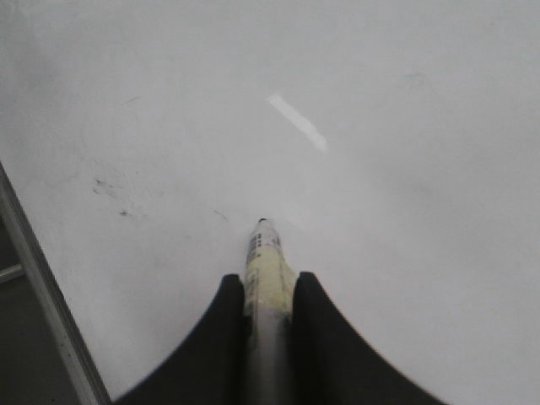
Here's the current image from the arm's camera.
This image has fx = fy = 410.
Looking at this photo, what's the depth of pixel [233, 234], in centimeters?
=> Around 21.9 cm.
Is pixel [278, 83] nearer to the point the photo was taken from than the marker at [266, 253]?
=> No.
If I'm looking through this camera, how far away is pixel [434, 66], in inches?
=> Around 7.0 in.
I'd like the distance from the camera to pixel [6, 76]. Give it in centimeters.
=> Around 34.0 cm.
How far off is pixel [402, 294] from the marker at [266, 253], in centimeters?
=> Around 6.4 cm.
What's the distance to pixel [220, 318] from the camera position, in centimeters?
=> Around 8.8 cm.
